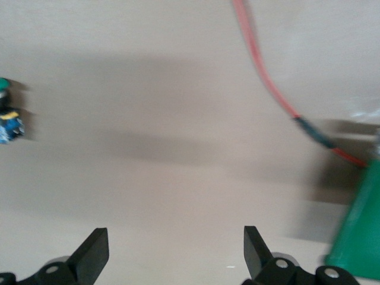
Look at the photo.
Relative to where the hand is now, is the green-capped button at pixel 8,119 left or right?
Left
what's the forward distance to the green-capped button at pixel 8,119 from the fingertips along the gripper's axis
Approx. 129 millimeters
